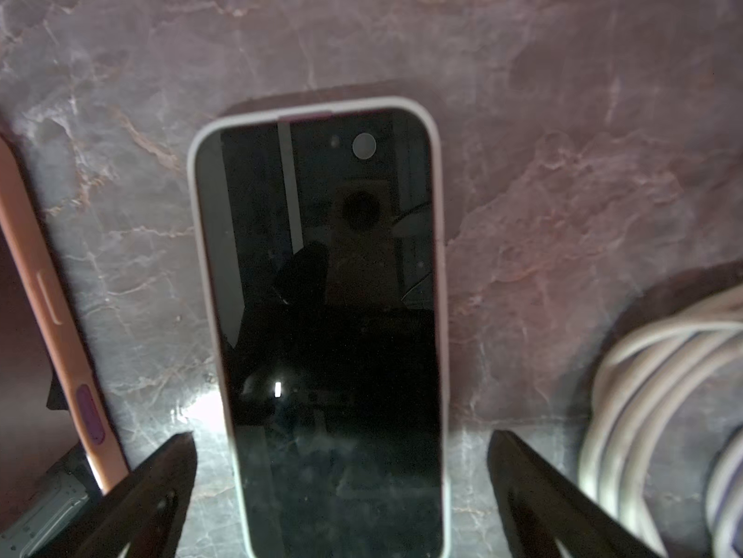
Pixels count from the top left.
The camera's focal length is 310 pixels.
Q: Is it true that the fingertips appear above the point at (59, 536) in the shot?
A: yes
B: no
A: A
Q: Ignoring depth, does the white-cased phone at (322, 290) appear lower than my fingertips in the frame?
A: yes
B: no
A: B
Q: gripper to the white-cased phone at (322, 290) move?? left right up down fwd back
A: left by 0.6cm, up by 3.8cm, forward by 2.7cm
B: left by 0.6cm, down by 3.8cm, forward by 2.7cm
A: A
